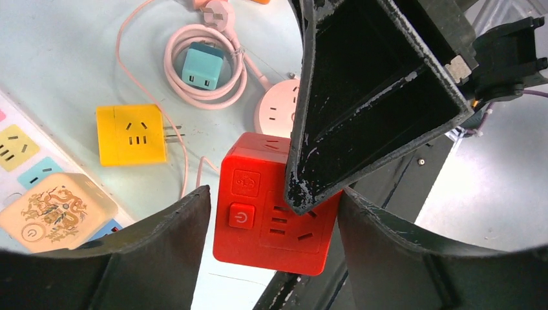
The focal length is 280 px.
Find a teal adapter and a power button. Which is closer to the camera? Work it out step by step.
Teal adapter: pixel (201, 65), depth ~ 31.9 cm
Power button: pixel (240, 216), depth ~ 13.4 cm
Depths: 13.4 < 31.9
Closer: power button
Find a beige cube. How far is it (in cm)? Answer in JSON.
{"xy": [55, 210], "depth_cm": 22.1}
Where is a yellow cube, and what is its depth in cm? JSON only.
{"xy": [130, 135], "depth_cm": 26.8}
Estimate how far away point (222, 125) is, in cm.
35.4
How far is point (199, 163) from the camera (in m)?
0.342
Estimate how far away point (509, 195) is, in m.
0.492
